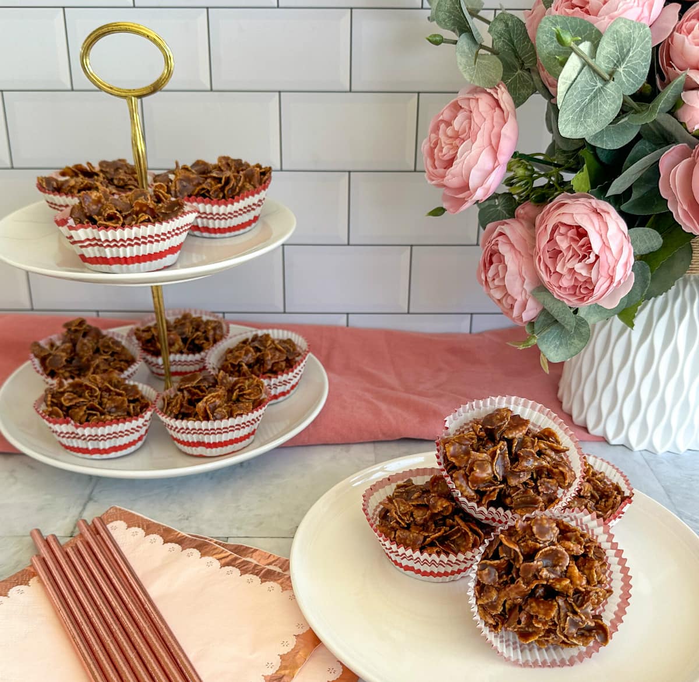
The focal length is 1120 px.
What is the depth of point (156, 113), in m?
0.780
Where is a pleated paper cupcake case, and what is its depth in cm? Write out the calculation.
Position in the image: (539, 422)
Endpoints: (437, 450), (581, 451)
Apparent size = sqrt((581 - 437)**2 + (451 - 450)**2) = 144 px
Physical size ~ 7.6 cm
Distance = focal length * physical size / apparent size = 1120 * 7.6 / 144 = 59.1 cm
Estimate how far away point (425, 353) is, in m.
0.819
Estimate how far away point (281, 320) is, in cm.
85.5
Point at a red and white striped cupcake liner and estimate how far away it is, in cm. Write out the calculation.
Position in the image: (605, 609)
Endpoints: (503, 657), (621, 549)
Apparent size = sqrt((621 - 503)**2 + (657 - 549)**2) = 160 px
Physical size ~ 7.4 cm
Distance = focal length * physical size / apparent size = 1120 * 7.4 / 160 = 51.8 cm
